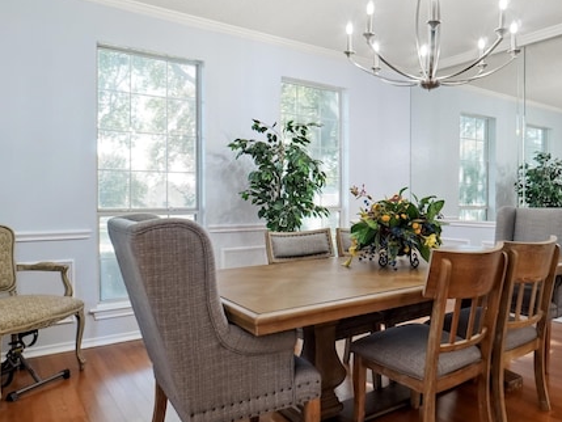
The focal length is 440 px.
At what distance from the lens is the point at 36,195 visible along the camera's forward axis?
3495 millimetres

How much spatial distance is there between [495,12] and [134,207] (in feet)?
11.3

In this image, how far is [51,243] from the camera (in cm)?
355

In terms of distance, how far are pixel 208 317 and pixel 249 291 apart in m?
0.37

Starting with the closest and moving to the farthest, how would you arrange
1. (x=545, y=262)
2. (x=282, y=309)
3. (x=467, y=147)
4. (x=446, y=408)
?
(x=282, y=309) < (x=545, y=262) < (x=446, y=408) < (x=467, y=147)

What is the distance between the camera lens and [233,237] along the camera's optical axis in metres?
4.25

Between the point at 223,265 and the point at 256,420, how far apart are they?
6.62ft

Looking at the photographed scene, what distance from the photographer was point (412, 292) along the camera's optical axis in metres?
1.82

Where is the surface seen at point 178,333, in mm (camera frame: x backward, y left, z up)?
(-1517, 330, -405)

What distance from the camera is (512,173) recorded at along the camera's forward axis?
4.35 meters

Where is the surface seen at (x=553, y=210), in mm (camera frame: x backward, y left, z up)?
(-3035, -2004, 5)

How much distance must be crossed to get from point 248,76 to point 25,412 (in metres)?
3.12

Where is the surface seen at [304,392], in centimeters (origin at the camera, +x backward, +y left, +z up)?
(-172, -10, -70)

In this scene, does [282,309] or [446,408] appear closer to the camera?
[282,309]

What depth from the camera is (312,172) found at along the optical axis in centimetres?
425

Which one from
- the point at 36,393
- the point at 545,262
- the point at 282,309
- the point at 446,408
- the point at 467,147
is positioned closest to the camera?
the point at 282,309

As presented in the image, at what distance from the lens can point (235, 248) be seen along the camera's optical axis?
4.25 meters

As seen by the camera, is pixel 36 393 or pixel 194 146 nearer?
pixel 36 393

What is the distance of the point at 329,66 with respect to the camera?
479 centimetres

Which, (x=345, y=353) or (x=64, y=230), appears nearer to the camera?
(x=345, y=353)

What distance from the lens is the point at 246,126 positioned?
431 centimetres

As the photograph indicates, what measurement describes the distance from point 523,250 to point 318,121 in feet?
10.8

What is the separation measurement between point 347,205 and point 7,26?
336 centimetres
